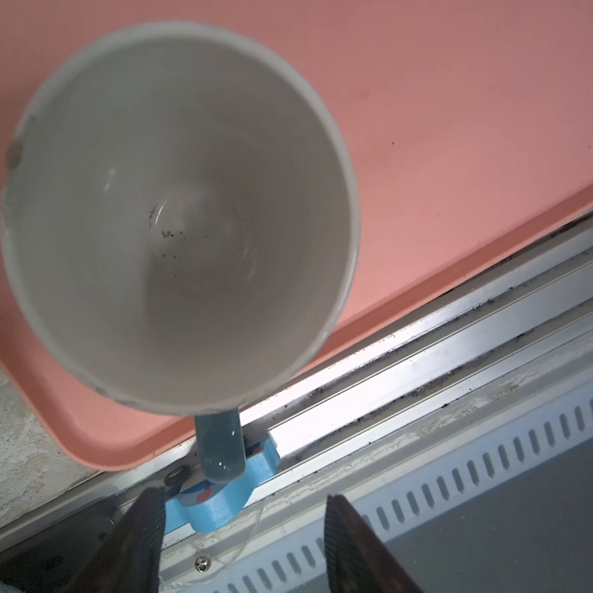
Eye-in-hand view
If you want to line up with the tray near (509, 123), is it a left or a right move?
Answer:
Right.
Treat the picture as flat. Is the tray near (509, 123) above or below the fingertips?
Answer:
Above.
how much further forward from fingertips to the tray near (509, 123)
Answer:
0.137 m.
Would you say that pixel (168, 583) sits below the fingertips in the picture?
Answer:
Yes.
